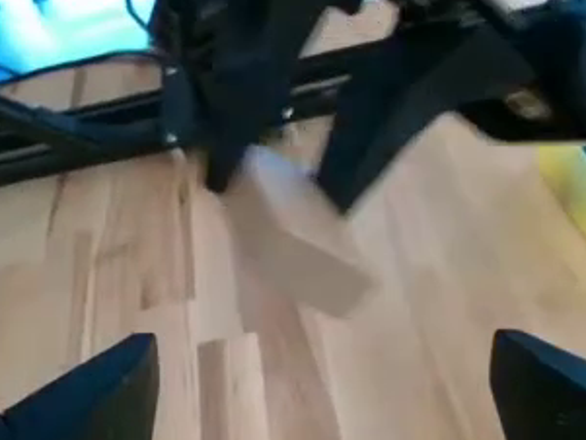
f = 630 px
How far from point 277,86 is the bar near 298,257?
Answer:
49 millimetres
Is point 522,217 farther from the camera than the bar near 298,257, or is it the other way around?
Answer:
point 522,217
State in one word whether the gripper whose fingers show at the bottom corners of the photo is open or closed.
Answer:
Open
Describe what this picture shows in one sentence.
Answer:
A blurry view over a wooden surface shows a pale block between dark, finger-like robot parts, with black bars and cables behind and two dark gripper tips at the bottom corners.
What depth does the camera see point 277,86 at?
Answer:
172 millimetres
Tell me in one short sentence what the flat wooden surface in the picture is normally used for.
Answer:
It is normally used as a work surface for putting things on.
